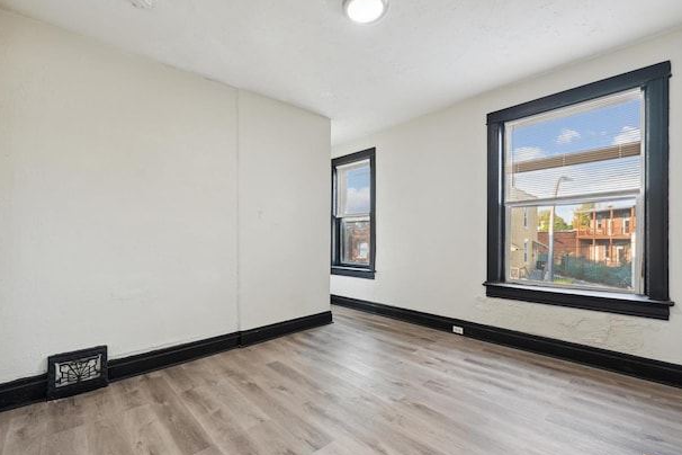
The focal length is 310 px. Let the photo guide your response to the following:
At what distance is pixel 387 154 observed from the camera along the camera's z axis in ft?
14.6

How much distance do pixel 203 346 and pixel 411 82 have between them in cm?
324

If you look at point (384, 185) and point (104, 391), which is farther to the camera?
point (384, 185)

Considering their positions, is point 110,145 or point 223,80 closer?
point 110,145

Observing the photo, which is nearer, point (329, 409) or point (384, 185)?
point (329, 409)

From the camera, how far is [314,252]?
392 cm

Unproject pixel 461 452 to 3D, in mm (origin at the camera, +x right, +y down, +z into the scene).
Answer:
(632, 1175, 1627)

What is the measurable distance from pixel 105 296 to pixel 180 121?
1.60 meters

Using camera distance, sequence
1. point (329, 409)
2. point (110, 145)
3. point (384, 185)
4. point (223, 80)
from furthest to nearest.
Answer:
1. point (384, 185)
2. point (223, 80)
3. point (110, 145)
4. point (329, 409)

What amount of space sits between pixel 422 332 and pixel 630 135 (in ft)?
8.78

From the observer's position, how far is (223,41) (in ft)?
8.01

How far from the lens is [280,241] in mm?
3582

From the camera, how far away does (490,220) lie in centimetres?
339

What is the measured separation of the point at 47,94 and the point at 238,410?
8.39ft

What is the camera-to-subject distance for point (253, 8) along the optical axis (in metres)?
2.09

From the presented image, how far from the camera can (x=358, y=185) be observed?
16.5 ft

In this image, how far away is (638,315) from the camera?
2501mm

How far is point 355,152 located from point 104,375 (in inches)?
158

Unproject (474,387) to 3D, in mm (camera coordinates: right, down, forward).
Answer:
(990, 1192, 2319)

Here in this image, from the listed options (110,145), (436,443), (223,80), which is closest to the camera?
(436,443)

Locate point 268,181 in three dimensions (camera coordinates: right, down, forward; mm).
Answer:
(-810, -506, 3476)

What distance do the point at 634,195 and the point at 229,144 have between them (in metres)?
3.63

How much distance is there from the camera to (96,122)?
93.9 inches
